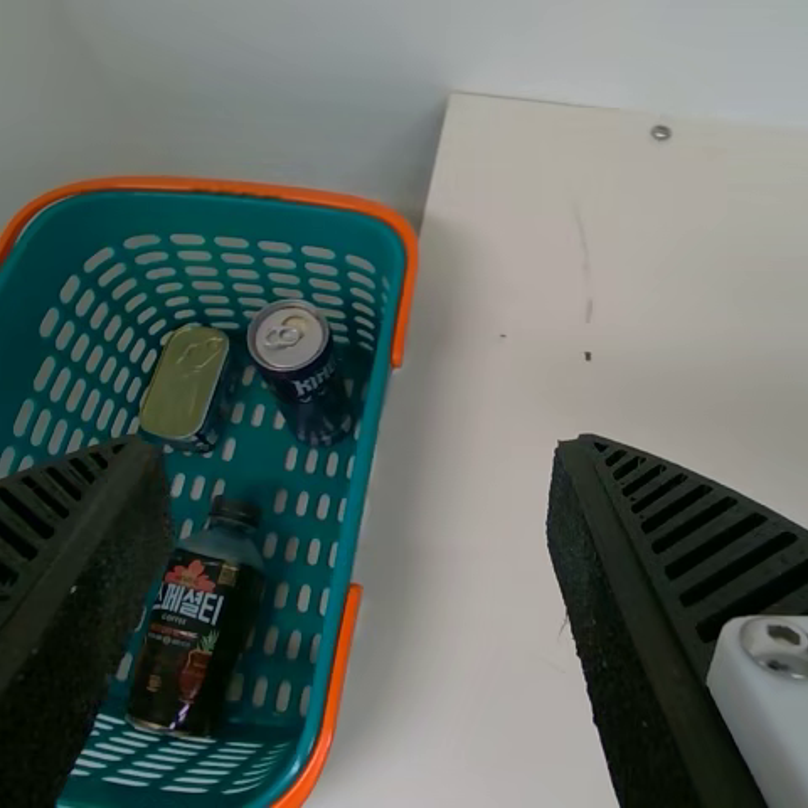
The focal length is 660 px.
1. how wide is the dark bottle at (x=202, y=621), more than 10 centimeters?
No.
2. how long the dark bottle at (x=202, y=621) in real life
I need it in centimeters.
15.7 centimeters.
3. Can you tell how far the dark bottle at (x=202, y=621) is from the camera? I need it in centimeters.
45.2 centimeters.
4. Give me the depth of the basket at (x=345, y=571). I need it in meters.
0.327 meters.
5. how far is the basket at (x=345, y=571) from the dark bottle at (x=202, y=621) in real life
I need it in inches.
7.1 inches.
